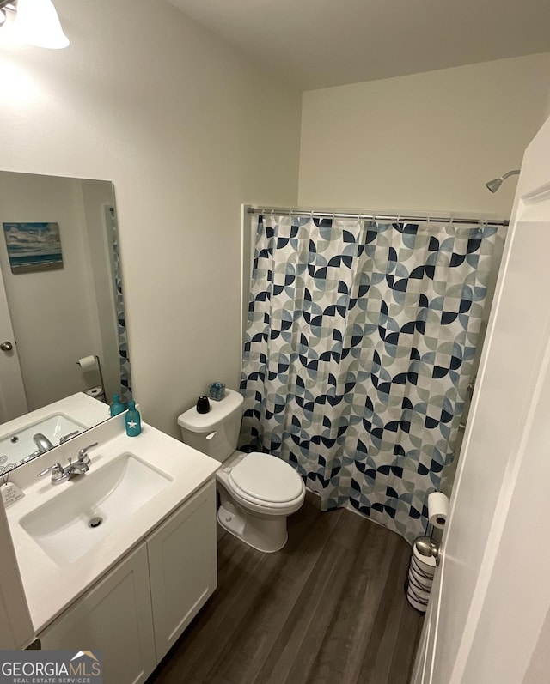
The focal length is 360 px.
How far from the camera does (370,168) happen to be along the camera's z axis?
2.26m

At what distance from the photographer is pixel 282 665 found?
1.53 metres

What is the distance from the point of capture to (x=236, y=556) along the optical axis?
6.54ft

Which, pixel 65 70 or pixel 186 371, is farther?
pixel 186 371

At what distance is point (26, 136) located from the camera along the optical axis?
46.3 inches

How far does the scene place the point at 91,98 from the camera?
1311mm

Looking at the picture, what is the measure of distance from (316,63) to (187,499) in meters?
2.23

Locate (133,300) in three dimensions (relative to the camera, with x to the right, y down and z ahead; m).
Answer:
(-0.64, -0.19, 1.63)

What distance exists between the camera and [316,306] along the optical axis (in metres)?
2.07

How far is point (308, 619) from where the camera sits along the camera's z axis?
5.58 ft

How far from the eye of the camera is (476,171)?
1.96 m

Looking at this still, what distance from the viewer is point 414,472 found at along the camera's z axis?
6.61ft

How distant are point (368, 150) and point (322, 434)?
1.78 m

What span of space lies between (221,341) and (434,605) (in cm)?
165

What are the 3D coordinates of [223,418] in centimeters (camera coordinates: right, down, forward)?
(-29, 43, 201)

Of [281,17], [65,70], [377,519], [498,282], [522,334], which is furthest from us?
[377,519]

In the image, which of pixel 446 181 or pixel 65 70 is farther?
pixel 446 181

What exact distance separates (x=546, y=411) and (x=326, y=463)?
2.03m

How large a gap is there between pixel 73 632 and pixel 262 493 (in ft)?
3.17

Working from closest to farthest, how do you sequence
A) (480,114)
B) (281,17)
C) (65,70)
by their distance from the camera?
(65,70) < (281,17) < (480,114)

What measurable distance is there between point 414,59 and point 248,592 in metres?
2.82

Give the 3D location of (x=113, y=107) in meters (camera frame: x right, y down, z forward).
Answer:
(-0.62, -0.90, 1.38)

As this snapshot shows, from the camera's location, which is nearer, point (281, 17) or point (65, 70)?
point (65, 70)
